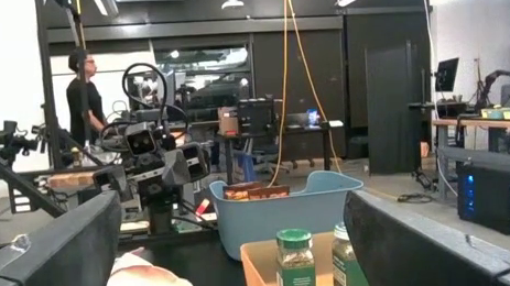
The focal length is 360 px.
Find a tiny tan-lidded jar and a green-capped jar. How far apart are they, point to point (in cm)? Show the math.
Tiny tan-lidded jar: pixel (349, 278), depth ≈ 45.7 cm
Green-capped jar: pixel (295, 259), depth ≈ 44.4 cm
Difference in the image plane ≈ 7.9 cm
Depth difference = 45.7 - 44.4 = 1.3 cm
Straight-line distance = √(difference in the image plane² + depth difference²) = √(7.9² + 1.3²) = 8.0 cm
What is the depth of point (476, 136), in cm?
350.9
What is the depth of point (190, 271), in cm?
62.5
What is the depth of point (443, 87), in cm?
383.4
